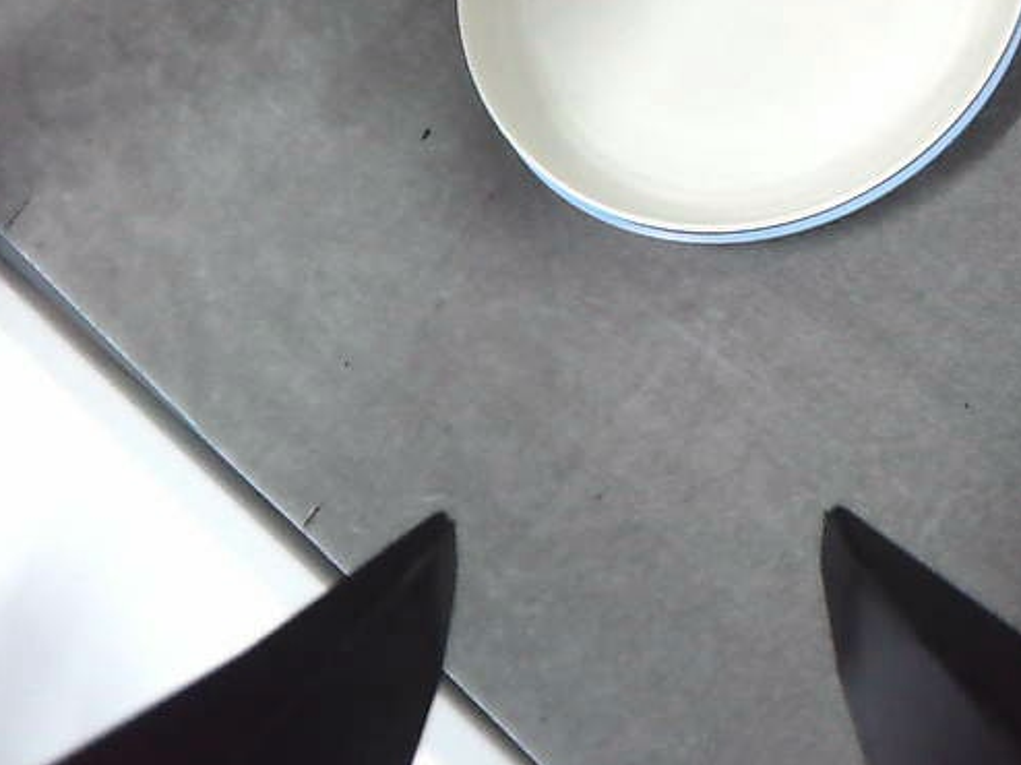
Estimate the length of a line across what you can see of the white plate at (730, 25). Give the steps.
True span ≈ 19.8 cm
Edge pixels: (461, 32), (1019, 32)
Span in the image = 1019 − 461 = 558 px
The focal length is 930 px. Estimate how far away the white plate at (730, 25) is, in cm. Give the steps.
Depth = focal length × true span / span in the image = 930 × 19.8 / 558 = 33.0 cm
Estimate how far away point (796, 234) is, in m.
0.332
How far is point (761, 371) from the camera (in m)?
0.323
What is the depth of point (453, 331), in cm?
36.1
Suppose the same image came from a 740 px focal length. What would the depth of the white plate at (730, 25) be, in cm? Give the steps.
Depth = focal length × true span / span in the image = 740 × 19.8 / 558 = 26.3 cm
